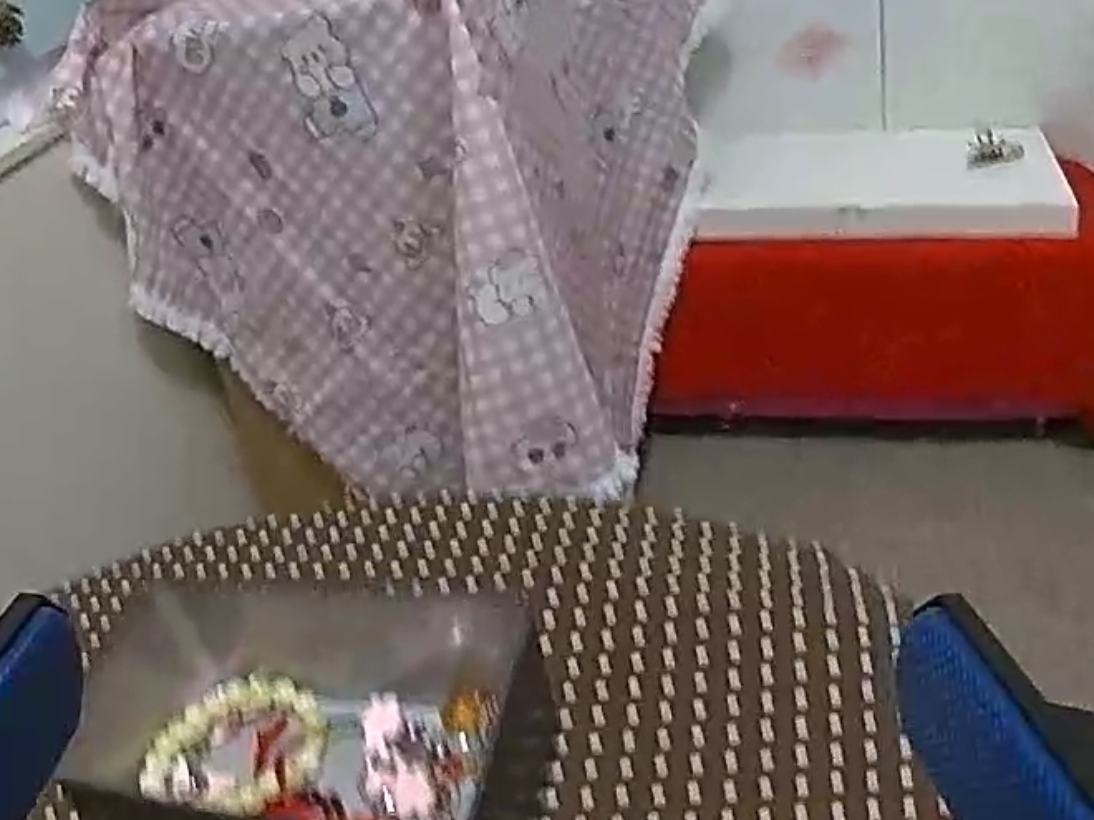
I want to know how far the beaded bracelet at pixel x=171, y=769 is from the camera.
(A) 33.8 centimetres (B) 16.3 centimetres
(A) 33.8 centimetres
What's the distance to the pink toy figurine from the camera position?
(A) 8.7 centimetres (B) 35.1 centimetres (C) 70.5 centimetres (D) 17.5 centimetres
(B) 35.1 centimetres
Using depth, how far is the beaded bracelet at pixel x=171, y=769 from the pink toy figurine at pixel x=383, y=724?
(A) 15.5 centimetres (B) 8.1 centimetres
(B) 8.1 centimetres
